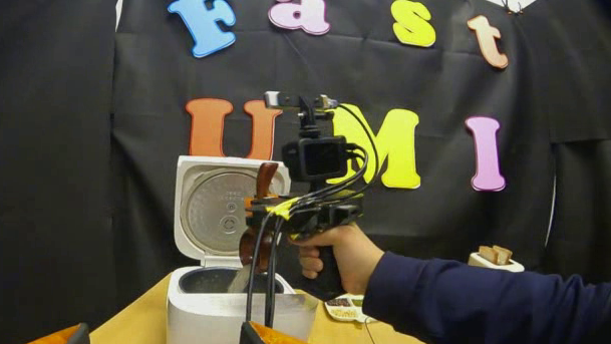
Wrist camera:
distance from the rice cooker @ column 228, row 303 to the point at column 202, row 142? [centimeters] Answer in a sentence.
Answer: A string stretched from the rice cooker @ column 228, row 303 to the point at column 202, row 142 would measure 69.2 cm.
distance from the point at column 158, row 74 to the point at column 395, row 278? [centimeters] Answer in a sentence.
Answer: A string stretched from the point at column 158, row 74 to the point at column 395, row 278 would measure 97.8 cm.
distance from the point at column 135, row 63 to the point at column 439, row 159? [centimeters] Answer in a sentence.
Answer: A string stretched from the point at column 135, row 63 to the point at column 439, row 159 would measure 109.0 cm.
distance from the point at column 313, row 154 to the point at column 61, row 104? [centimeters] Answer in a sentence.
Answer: A string stretched from the point at column 313, row 154 to the point at column 61, row 104 would measure 73.0 cm.
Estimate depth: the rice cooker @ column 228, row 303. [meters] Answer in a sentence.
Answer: From the lens, the rice cooker @ column 228, row 303 is about 0.386 m away.
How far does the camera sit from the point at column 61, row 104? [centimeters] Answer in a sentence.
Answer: The camera is separated from the point at column 61, row 104 by 66.5 cm.
